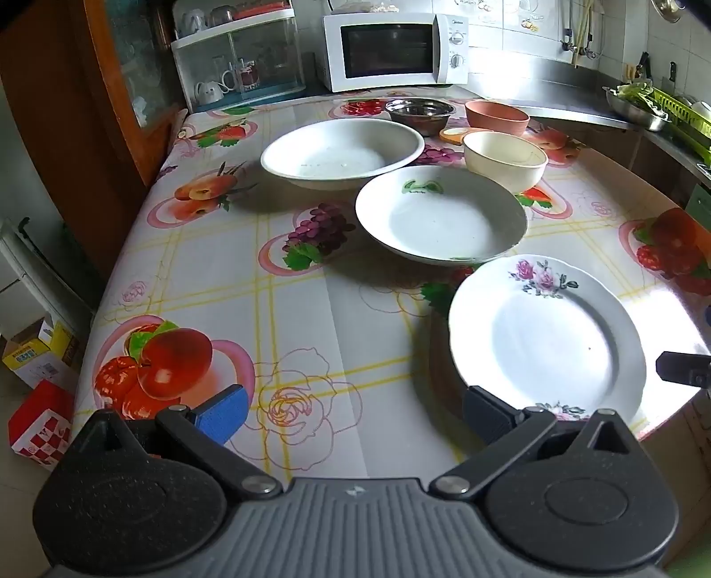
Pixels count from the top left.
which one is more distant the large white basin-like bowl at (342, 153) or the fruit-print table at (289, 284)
large white basin-like bowl
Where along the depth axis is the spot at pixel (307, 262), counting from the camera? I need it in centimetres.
31.5
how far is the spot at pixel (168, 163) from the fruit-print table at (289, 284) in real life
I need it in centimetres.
48.5
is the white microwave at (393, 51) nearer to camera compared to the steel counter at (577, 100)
Yes.
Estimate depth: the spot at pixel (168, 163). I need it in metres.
0.546
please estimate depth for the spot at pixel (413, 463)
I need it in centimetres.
18.8
